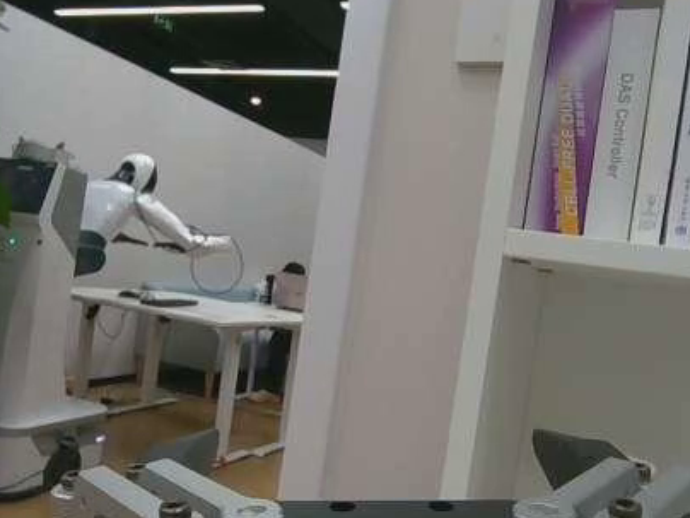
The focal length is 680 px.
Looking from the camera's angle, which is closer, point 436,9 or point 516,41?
point 516,41

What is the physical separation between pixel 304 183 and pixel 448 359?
16.660 feet

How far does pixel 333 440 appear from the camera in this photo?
29.55 inches

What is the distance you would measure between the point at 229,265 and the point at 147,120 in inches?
42.56

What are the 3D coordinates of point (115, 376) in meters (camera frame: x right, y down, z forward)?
(-1.433, 0.734, 4.152)

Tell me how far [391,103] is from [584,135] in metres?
0.297

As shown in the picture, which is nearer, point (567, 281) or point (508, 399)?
point (508, 399)

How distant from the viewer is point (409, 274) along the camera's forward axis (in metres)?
0.729

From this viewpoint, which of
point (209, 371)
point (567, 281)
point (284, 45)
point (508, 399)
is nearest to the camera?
point (508, 399)

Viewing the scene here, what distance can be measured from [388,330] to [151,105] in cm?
395.1

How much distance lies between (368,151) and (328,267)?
135 mm

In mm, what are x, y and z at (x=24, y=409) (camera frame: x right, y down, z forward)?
(-1173, 550, 2427)

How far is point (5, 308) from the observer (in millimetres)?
2408

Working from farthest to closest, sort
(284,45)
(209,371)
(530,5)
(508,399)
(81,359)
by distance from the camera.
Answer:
(284,45), (209,371), (81,359), (508,399), (530,5)

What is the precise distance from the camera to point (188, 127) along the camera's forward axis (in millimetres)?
4594

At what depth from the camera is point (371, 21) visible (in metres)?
0.751

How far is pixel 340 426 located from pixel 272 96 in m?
6.055

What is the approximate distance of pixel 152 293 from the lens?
3640 millimetres

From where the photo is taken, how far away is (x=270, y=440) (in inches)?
142.12

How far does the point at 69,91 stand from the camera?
3818mm

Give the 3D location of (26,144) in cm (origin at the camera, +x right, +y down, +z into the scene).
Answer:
(-116.6, -41.8, 246.7)

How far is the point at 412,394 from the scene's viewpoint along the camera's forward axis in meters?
0.720

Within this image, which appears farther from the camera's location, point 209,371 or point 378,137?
point 209,371
